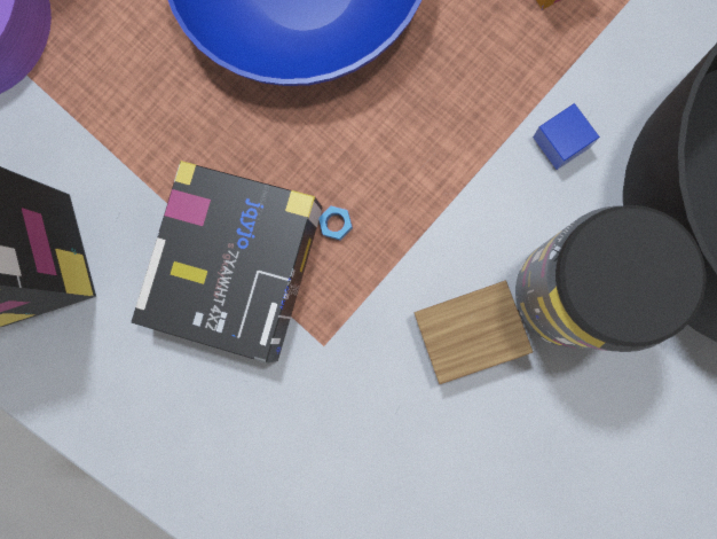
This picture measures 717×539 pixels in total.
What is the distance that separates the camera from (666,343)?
1.572ft

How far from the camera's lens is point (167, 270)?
467 mm

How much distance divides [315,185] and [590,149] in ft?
0.59

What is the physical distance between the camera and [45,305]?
1.591 ft

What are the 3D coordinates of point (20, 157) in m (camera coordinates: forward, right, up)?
(0.524, -0.236, 0.078)

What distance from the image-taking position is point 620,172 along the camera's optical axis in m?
0.49

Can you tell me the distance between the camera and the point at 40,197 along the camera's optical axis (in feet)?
1.54

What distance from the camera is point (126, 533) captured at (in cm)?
60.6

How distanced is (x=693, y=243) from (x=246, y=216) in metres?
0.25

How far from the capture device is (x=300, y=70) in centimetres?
49.4

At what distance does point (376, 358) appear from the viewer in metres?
0.49

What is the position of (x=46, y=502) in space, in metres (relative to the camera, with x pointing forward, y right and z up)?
(0.572, -0.234, -0.175)

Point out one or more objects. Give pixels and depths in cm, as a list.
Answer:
- jar [613, 281]: 34.1 cm
- nut [328, 216]: 49.3 cm
- box [228, 262]: 46.4 cm
